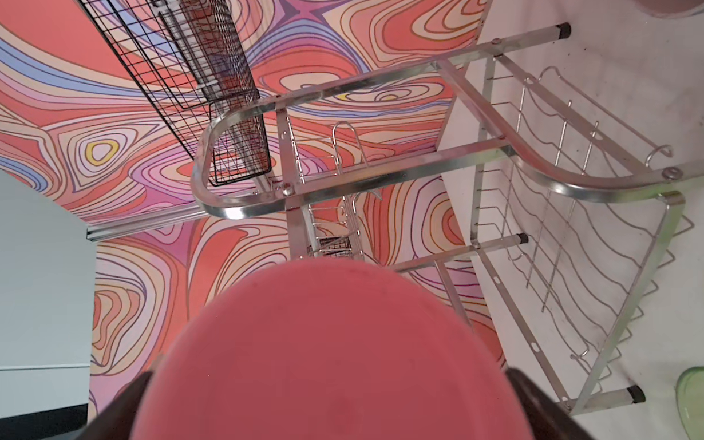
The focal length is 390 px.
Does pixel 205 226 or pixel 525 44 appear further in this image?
pixel 205 226

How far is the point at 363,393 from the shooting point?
2.80 inches

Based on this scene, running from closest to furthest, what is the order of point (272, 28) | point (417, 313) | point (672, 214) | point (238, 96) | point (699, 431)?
point (417, 313) < point (672, 214) < point (699, 431) < point (272, 28) < point (238, 96)

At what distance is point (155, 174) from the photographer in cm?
85.8

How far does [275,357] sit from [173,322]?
991mm

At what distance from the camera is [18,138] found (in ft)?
2.141

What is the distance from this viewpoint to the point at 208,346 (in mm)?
71

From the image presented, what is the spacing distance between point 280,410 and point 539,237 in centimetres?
60.4

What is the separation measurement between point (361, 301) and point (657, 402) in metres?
0.520

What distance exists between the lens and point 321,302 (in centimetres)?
7.6

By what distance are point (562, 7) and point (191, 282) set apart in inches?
36.43

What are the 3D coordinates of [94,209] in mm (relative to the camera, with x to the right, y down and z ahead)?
(-654, -26, 928)

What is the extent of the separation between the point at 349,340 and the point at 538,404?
4.1 centimetres

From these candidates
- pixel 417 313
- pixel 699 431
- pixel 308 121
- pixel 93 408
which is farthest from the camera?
pixel 93 408

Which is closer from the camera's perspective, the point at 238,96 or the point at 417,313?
the point at 417,313

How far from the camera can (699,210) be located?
0.341 metres

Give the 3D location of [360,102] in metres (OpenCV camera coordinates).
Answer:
(0.014, -0.234, 0.790)

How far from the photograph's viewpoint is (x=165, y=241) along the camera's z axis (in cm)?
100.4

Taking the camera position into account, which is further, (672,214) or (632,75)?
(632,75)

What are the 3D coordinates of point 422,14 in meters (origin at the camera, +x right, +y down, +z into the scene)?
(0.113, -0.315, 0.602)

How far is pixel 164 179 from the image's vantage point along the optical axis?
2.903 feet

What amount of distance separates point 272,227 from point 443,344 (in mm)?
970

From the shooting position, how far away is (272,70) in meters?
0.650
